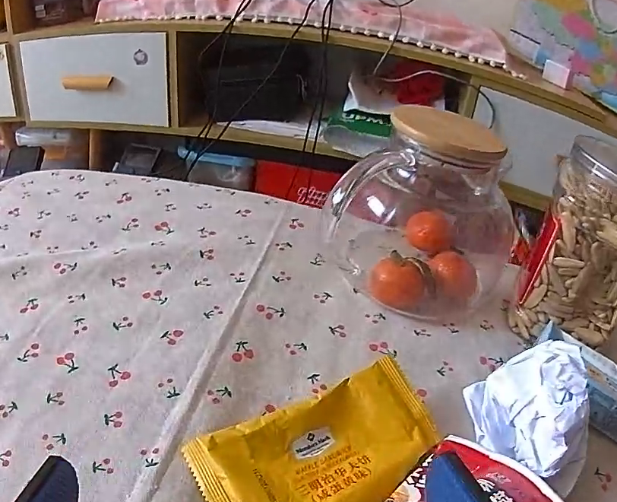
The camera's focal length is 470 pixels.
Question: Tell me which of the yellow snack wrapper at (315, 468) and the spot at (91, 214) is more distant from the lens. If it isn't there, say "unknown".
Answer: the spot at (91, 214)

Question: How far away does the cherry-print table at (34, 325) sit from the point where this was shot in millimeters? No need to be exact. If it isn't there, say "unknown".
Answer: 276 millimeters

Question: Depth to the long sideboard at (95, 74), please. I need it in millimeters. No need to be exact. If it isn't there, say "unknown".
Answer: 850 millimeters

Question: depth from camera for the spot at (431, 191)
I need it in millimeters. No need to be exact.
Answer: 302 millimeters

